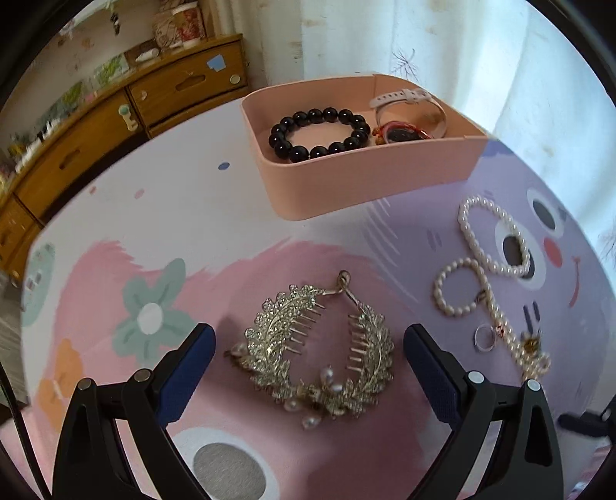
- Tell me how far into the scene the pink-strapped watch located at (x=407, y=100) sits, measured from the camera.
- It's roughly 5.7 in from the lens.
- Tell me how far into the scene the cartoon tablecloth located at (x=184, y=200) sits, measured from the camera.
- It's roughly 6.6 in from the lens.
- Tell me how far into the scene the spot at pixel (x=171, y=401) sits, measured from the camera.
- It's roughly 2.4 in from the lens.
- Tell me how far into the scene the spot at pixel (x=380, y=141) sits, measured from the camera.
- It's roughly 7.0 in from the lens.
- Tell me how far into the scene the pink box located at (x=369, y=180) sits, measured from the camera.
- It's roughly 5.5 in from the lens.
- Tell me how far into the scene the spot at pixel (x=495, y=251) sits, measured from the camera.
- It's roughly 5.4 in from the lens.
